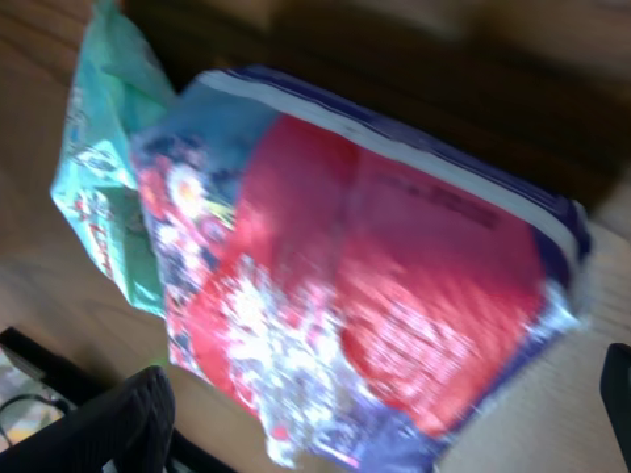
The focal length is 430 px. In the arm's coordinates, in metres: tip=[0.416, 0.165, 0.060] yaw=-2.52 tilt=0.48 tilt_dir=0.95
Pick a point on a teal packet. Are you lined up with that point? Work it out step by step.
Teal packet: at (121, 97)
Spot straight below the gripper: (396, 350)
Error right in the picture ≈ -0.112 m
Error up in the picture ≈ 0.042 m
Picture right, in the arm's axes = (cos(yaw), sin(yaw)) = (cos(-2.52), sin(-2.52)) = (-0.813, -0.582)
Picture up, in the arm's axes = (-sin(yaw), cos(yaw)) = (0.582, -0.813)
Move = error right · picture right + error up · picture up = -0.112 · (-0.813, -0.582) + 0.042 · (0.582, -0.813) = (0.115, 0.031) m
New position = tip + move = (0.416, 0.165) + (0.115, 0.031) = (0.531, 0.196) m
Distance to move = √(0.115² + 0.031²) = 0.119 m
Lined up (within 0.02 m)? 0.119 ≥ 0.02, so no
